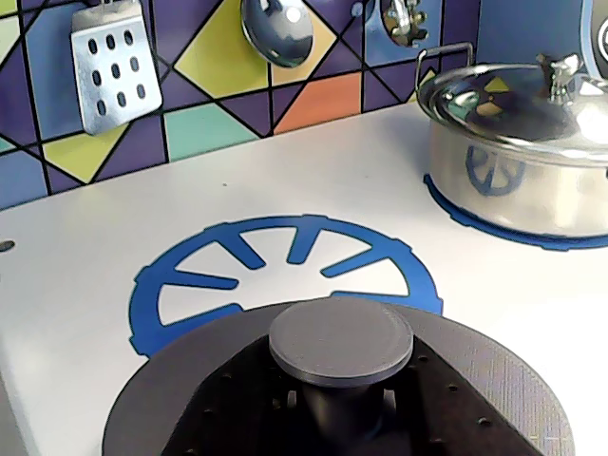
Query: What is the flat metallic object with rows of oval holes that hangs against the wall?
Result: It is a slotted spatula.
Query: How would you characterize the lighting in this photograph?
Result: The scene is brightly lit, with the white surface appearing nearly washed out in places.
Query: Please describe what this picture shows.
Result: The picture shows a toy-like kitchen stovetop with blue burner designs, a lidded metal pot, utensils hanging before a colorful geometric tile pattern, and a dark round object with a raised knob in the foreground.
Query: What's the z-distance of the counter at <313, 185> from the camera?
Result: Around 277 mm
